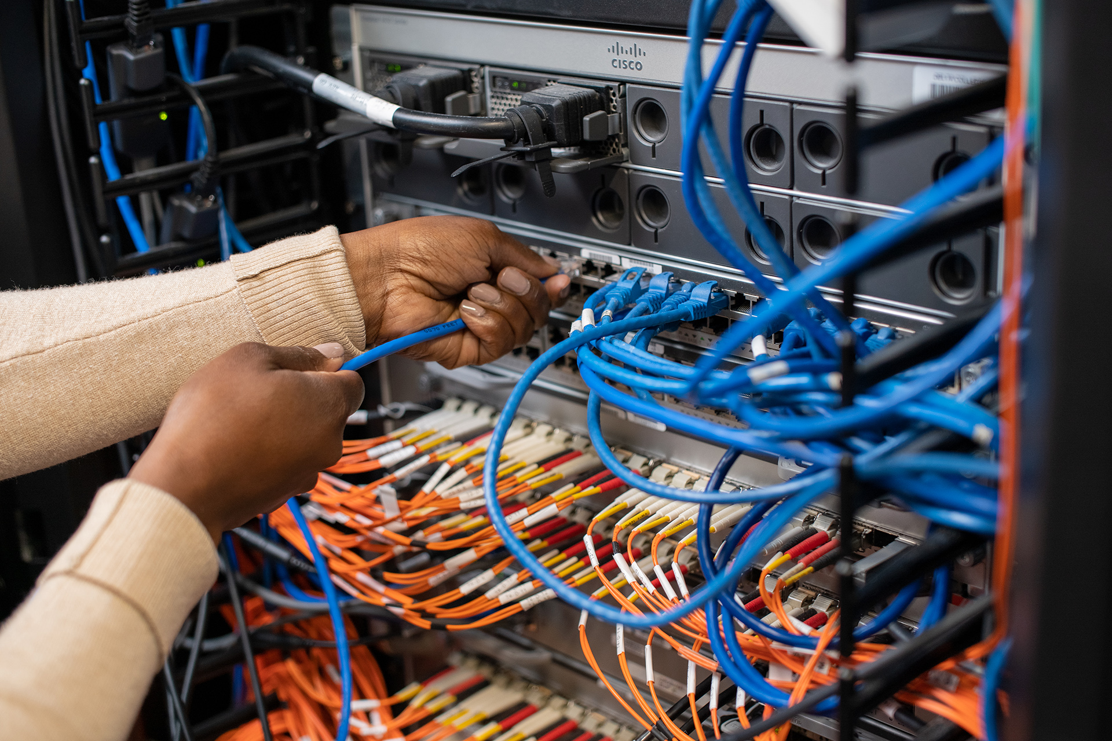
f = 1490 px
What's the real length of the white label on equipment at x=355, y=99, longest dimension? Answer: My estimate is 6.2cm.
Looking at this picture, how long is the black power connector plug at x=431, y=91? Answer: Somewhere around 7.3cm.
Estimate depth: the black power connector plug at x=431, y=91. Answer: Looks like 106.8cm.
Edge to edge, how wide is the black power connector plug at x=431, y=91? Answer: That'd be about 3.3cm.
